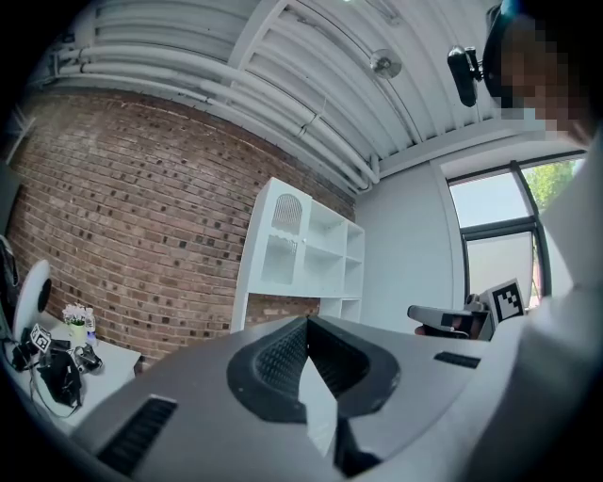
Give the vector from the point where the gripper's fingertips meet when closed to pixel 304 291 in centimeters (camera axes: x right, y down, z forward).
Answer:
(0.4, 23.5, 68.7)

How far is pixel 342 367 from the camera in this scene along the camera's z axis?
6.4cm

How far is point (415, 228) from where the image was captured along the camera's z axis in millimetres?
1224

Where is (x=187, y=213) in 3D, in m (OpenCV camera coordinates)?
(-0.711, -0.177, 0.733)

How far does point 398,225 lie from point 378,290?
0.73 metres

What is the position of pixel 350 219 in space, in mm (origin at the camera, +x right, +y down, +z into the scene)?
(591, -274, 1716)

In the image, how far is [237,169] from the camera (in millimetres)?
965

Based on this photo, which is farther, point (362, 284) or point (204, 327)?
point (362, 284)

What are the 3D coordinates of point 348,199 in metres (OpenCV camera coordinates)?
(0.599, -0.564, 1.786)

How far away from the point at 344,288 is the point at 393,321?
0.64 metres

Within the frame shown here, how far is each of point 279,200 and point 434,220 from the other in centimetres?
144.8

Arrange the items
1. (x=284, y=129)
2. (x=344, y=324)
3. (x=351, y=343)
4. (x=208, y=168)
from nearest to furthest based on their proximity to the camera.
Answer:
(x=351, y=343)
(x=344, y=324)
(x=208, y=168)
(x=284, y=129)

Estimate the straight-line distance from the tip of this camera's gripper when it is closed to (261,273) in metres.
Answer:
0.60

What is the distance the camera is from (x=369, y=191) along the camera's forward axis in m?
1.74

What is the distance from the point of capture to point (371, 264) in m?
1.51

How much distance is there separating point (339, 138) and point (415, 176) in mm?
1006

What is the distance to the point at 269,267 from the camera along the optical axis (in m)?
0.73

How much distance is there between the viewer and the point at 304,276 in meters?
1.09

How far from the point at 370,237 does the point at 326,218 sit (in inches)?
29.86

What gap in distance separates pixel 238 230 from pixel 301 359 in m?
0.96

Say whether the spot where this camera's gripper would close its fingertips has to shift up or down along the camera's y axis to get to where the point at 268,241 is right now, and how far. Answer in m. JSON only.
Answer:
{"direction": "up", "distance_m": 0.054}

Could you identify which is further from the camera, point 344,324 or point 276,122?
point 276,122

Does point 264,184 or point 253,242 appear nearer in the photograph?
point 253,242

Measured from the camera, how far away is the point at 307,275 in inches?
43.83

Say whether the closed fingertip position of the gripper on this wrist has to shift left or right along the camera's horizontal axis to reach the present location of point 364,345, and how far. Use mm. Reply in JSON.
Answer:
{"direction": "right", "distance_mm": 23}

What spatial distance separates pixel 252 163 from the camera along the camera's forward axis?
3.422 feet

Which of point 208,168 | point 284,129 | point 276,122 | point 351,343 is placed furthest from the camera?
point 284,129
